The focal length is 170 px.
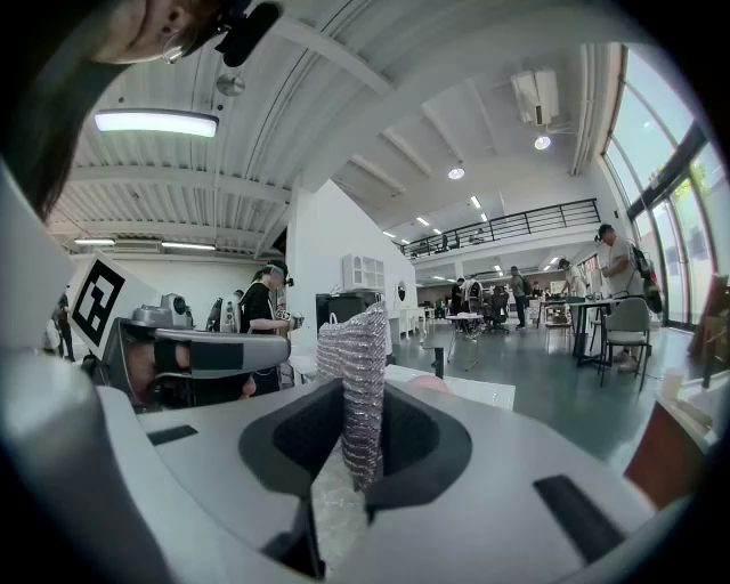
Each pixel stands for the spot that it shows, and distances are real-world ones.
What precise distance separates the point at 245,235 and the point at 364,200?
536.3cm

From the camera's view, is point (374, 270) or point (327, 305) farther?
point (374, 270)

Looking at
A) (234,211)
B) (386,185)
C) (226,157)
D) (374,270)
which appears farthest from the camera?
(386,185)

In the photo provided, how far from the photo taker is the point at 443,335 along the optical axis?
4.011 meters

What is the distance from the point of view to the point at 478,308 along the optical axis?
3874 millimetres

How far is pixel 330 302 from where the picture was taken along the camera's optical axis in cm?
196.9

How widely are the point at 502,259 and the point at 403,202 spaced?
15.216 ft

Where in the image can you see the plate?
(429, 383)

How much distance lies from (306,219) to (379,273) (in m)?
2.087

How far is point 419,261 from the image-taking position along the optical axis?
6.661m

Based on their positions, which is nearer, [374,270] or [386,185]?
[374,270]

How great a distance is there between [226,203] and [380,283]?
3193 millimetres

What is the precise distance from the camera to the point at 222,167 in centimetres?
140.7

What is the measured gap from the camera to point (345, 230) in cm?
332.4

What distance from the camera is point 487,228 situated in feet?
17.228

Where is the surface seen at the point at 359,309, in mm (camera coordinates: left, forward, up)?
(22, 1754, -160)

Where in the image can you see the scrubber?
(364, 376)

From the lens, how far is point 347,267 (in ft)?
10.500

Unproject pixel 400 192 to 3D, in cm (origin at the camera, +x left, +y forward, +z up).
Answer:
(-170.0, 675.6, 446.0)
